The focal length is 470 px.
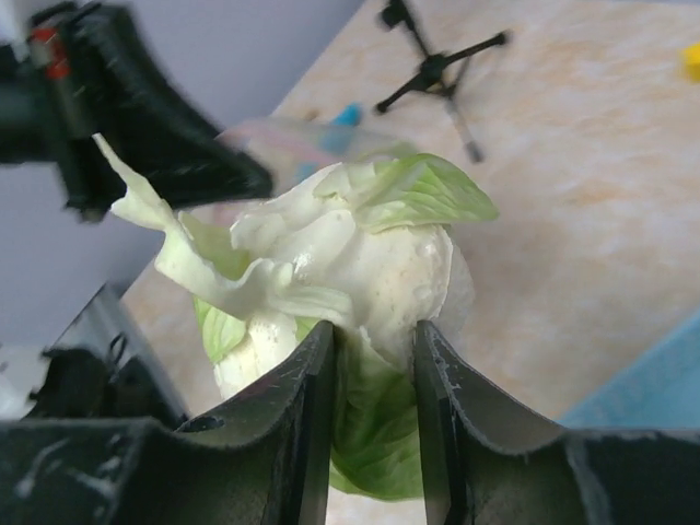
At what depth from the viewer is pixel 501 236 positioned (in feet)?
1.545

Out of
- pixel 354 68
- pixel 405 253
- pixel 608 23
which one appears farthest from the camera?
pixel 354 68

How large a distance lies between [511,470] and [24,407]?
0.572 meters

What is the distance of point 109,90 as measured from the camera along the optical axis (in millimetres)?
241

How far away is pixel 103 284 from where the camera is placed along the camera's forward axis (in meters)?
0.848

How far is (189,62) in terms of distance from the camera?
30.77 inches

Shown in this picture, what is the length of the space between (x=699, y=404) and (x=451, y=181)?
28.9cm

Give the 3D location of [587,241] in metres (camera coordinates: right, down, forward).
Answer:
(0.220, -0.020, 0.419)

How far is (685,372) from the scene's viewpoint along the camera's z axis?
322mm

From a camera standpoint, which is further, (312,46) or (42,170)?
(312,46)

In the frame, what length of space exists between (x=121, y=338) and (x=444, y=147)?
54.7cm

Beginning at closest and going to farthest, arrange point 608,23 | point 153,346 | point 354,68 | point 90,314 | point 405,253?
point 405,253, point 608,23, point 153,346, point 354,68, point 90,314

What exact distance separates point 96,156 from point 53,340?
71.4cm

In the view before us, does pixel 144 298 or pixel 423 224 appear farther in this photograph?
pixel 144 298

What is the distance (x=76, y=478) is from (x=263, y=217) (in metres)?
0.145

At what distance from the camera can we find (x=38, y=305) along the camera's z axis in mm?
801

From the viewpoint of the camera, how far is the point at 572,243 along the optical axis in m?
0.426

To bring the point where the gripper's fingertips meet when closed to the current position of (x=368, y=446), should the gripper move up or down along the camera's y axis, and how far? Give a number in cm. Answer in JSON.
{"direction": "down", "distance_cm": 3.4}

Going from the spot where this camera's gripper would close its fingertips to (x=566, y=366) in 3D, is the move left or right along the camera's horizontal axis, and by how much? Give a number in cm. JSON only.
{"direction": "right", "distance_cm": 17.1}

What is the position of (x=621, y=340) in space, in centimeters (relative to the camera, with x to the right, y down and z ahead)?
(22.1, 6.4, 36.5)

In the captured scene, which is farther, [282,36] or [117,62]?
[282,36]

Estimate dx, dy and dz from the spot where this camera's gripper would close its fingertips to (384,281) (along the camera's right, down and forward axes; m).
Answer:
(0.002, -0.015, 0.005)

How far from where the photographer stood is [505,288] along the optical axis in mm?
442

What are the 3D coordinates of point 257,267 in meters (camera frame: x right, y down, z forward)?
(-0.029, 0.002, 0.156)

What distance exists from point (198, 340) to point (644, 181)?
21.97 inches

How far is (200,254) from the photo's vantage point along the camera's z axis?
6.17 inches

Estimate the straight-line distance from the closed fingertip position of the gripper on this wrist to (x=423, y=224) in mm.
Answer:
41
